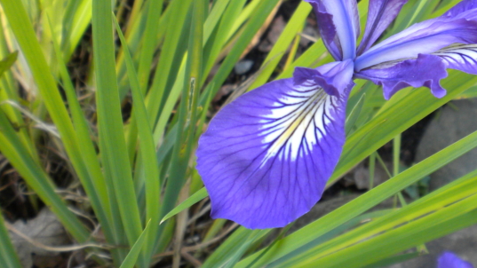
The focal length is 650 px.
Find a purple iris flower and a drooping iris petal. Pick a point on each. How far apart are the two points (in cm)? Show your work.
Purple iris flower: at (311, 103), depth ~ 13.5 cm
Drooping iris petal: at (276, 146), depth ~ 12.7 cm
Gap in the image plane ~ 1.0 cm
Depth gap = 13.5 - 12.7 = 0.8 cm
Straight-line distance = sqrt(gap in the image plane**2 + depth gap**2) = sqrt(1.0**2 + 0.8**2) = 1.3 cm
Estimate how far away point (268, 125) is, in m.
0.128
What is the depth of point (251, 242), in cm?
15.8
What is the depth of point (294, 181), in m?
0.123
